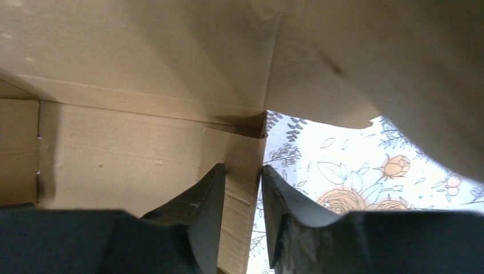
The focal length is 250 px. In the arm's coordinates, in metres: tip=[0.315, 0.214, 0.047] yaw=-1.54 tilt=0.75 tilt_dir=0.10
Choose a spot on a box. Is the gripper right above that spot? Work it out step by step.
Box: pixel (101, 122)
Where the gripper would land: (243, 168)
Gap right in the picture ≈ -0.115 m
Gap up in the picture ≈ 0.028 m
Picture right, in the arm's axes = (cos(yaw), sin(yaw)) = (cos(-1.54), sin(-1.54)) = (0.031, -1.000)
Picture up, in the arm's axes = (-sin(yaw), cos(yaw)) = (1.000, 0.031)
Move = gap right * picture right + gap up * picture up = -0.115 * (0.031, -1.000) + 0.028 * (1.000, 0.031) = (0.024, 0.116) m
Target = tip + move = (0.315, 0.214) + (0.024, 0.116) = (0.339, 0.330) m
Distance to move = sqrt(0.024^2 + 0.116^2) = 0.118 m
Lined up (within 0.02 m)? 0.118 >= 0.02, so no
